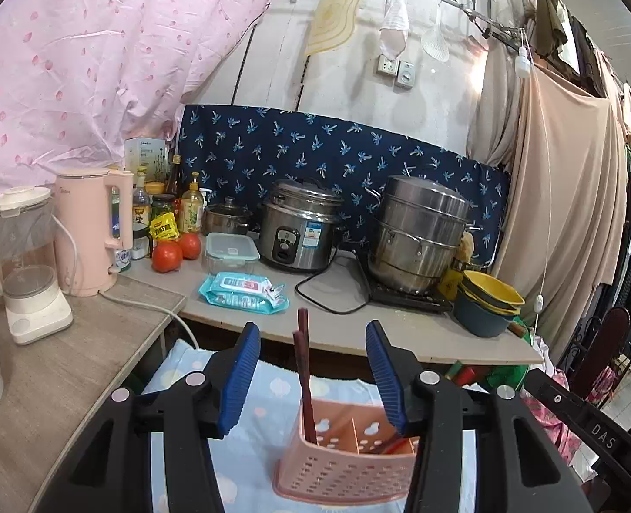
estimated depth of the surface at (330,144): 949 mm
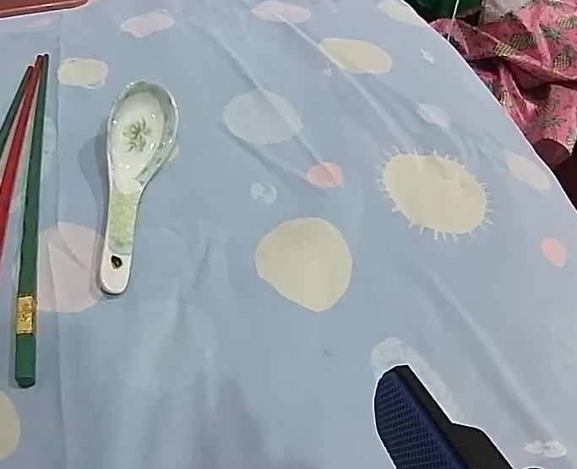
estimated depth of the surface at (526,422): 198 mm
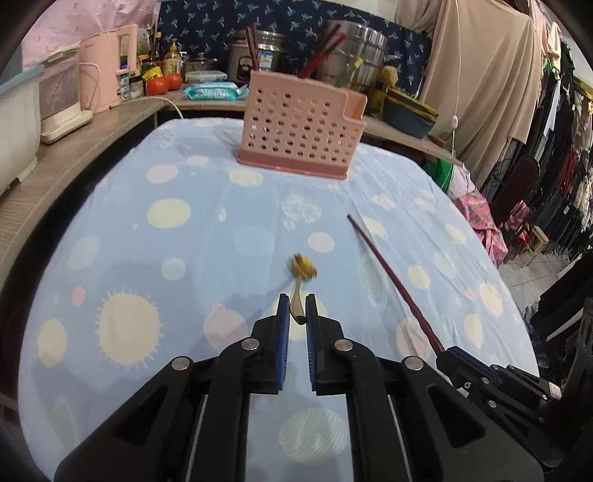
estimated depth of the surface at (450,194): 854 mm
